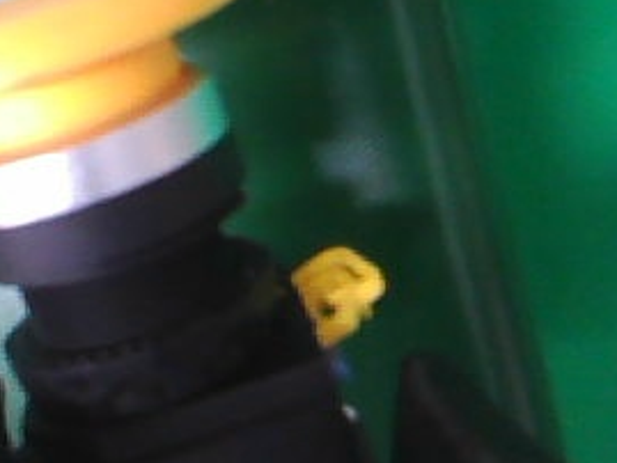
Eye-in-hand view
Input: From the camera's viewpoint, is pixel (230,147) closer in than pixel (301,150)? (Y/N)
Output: Y
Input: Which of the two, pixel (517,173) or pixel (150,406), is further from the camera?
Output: Pixel (517,173)
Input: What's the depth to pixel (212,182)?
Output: 10.7 cm
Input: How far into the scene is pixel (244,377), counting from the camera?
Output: 10.8 cm
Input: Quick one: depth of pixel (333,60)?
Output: 16.0 cm
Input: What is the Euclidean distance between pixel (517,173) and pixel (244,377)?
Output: 13.1 cm
